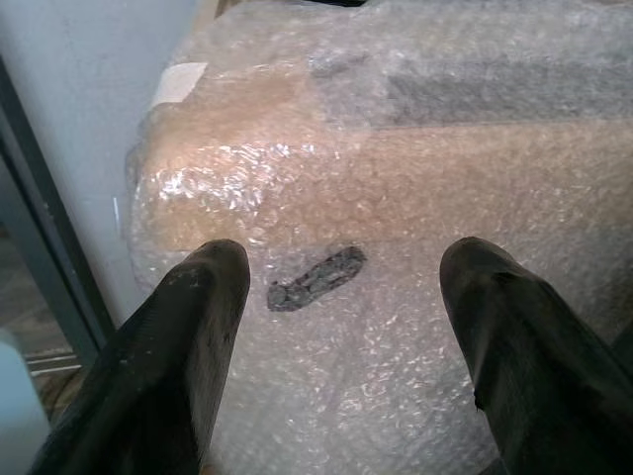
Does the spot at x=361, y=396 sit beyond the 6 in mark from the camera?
Yes.

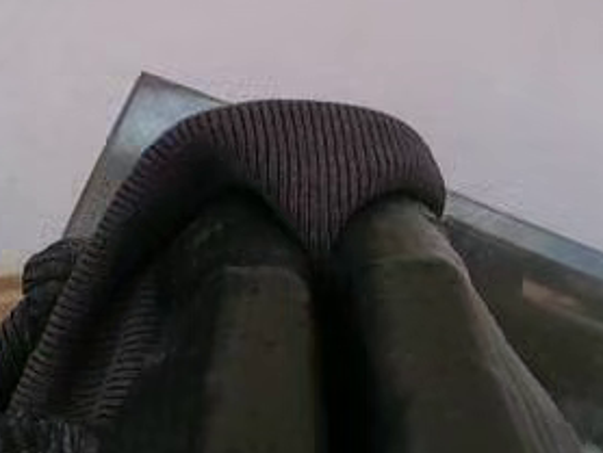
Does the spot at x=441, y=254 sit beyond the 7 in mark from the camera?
No.

